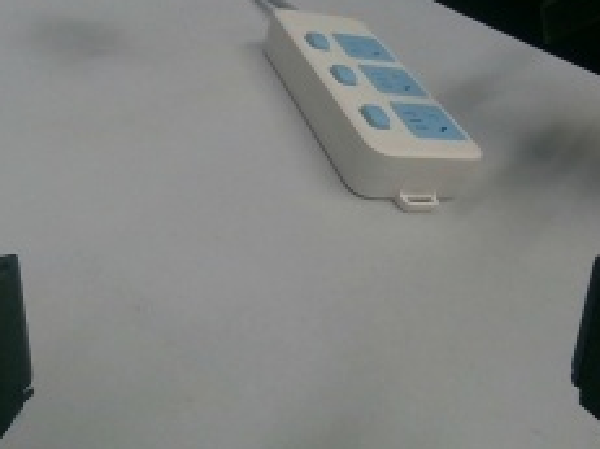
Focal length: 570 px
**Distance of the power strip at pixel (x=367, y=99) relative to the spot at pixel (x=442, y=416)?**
0.176 metres

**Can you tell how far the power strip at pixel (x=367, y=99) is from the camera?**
0.314 metres

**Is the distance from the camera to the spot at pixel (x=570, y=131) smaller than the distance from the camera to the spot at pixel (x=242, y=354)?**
No

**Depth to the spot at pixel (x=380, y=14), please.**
0.521 metres

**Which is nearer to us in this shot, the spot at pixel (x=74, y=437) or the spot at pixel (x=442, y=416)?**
The spot at pixel (x=74, y=437)

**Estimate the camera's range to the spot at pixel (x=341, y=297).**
0.236 metres

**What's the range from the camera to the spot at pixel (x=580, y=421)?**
0.223 metres

